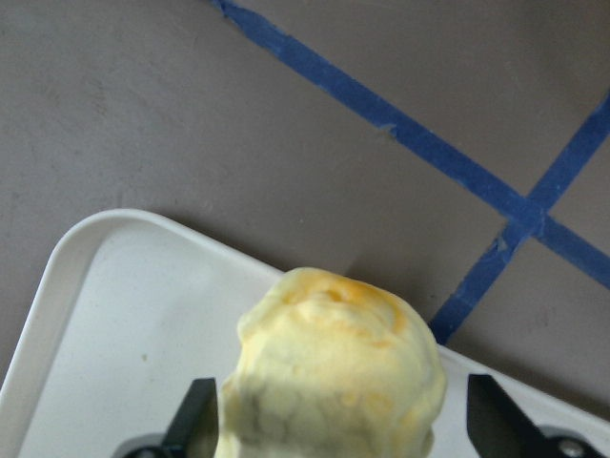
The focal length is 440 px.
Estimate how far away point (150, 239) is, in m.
0.17
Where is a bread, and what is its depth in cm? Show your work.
Location: (337, 377)
Opposite edges: (238, 363), (439, 363)
Size in pixels = 439 - 238 = 201 px
Actual size: about 6.1 cm
Distance = focal length * actual size / size in pixels = 440 * 6.1 / 201 = 13.4 cm
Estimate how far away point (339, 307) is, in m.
0.13
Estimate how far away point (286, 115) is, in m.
0.17
